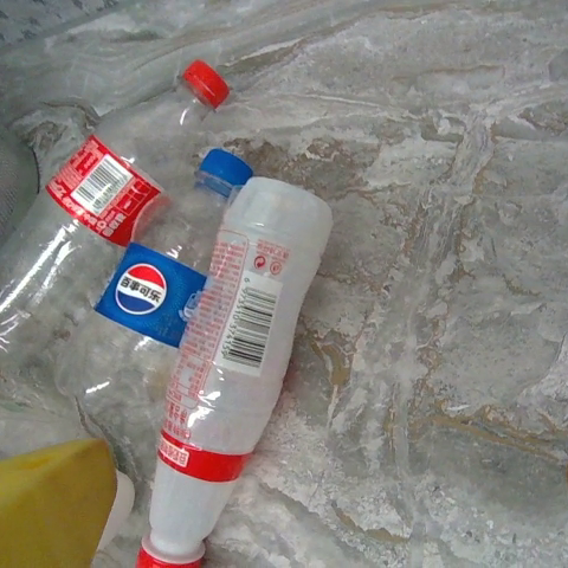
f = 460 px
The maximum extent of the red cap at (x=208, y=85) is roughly 0.030 m.
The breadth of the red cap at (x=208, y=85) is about 0.020 m.
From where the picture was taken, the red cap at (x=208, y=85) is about 0.299 m away.
